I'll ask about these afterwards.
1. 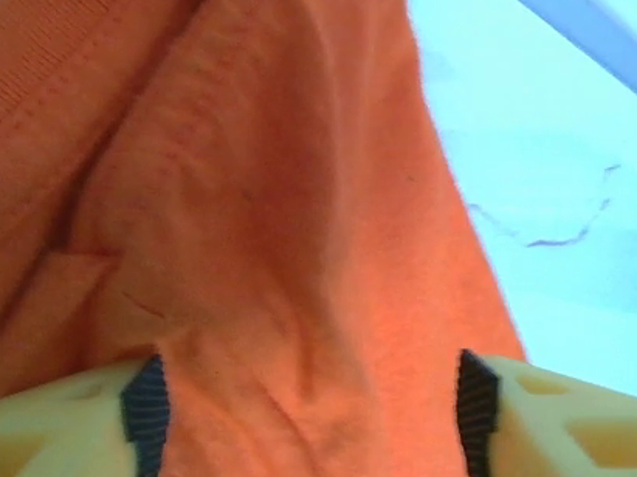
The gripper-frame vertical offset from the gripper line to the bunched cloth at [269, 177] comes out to 3 cm up.
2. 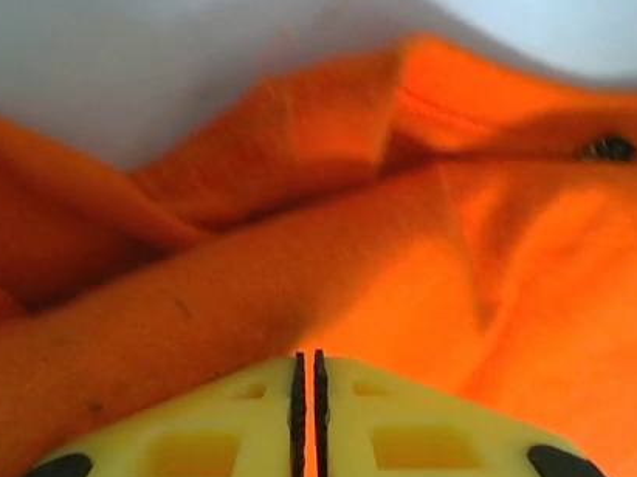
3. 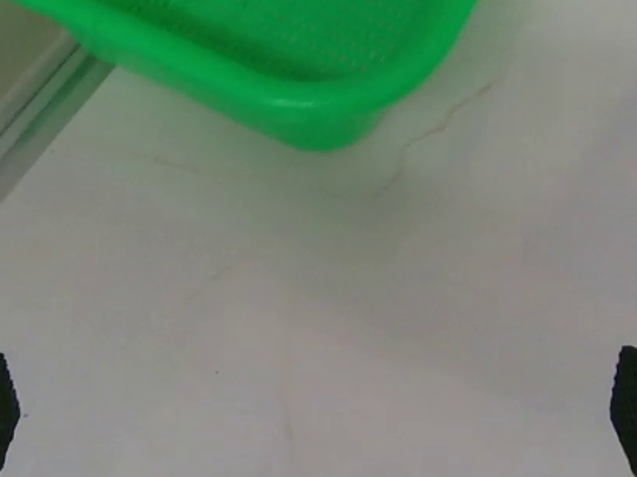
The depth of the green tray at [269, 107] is 24 cm.
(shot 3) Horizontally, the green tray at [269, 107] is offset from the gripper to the left.
